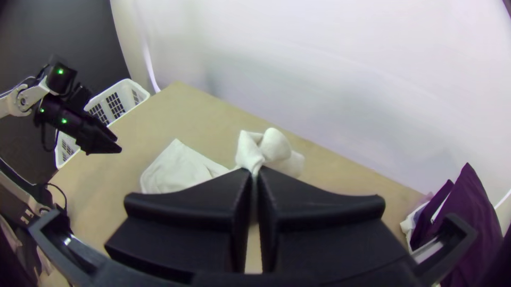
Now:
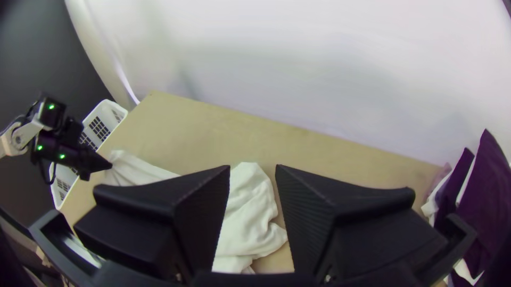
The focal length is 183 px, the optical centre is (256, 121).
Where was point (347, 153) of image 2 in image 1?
[343, 168]
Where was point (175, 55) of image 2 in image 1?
[206, 53]
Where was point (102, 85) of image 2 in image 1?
[124, 65]
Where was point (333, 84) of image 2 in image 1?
[341, 108]
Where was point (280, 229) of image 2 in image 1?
hidden
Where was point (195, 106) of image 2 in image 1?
[216, 103]
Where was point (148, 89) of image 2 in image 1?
[170, 78]
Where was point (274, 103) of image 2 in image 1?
[287, 115]
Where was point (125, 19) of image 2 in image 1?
[165, 9]
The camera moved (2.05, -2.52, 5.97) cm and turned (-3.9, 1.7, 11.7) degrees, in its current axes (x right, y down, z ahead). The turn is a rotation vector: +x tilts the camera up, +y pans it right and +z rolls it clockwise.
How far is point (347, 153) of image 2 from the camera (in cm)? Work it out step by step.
Same point in image 1: (343, 168)
Lens distortion: too large to triangulate
Depth by eye ≈ 34.1 cm
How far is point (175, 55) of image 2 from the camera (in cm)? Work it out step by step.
Same point in image 1: (206, 53)
Lens distortion: too large to triangulate
Depth by eye ≈ 55.7 cm
